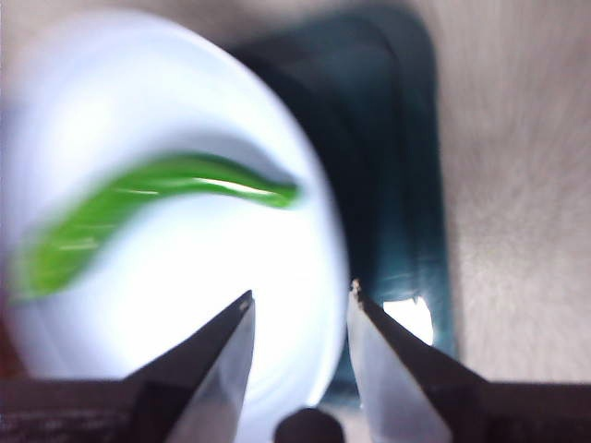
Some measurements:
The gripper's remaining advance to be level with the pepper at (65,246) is 7.9 centimetres.
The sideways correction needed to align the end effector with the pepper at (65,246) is 11.5 centimetres left.
